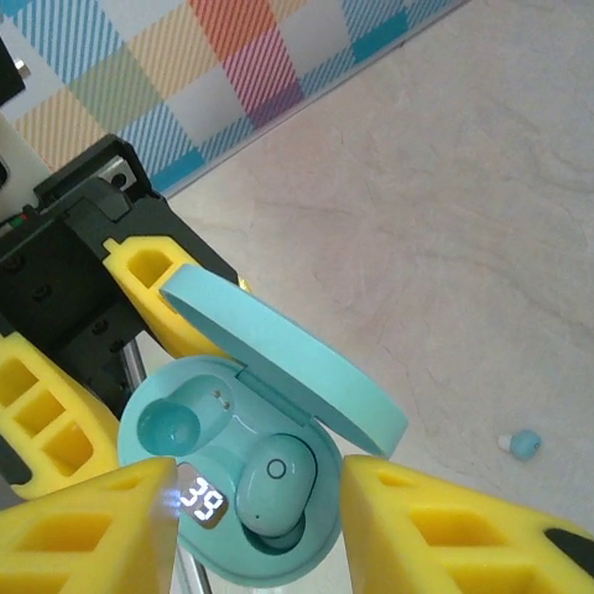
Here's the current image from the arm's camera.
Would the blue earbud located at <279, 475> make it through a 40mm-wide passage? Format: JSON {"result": true}
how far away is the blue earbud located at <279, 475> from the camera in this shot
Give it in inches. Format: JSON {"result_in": 4.1}
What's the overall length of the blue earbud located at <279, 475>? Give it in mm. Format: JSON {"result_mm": 21}
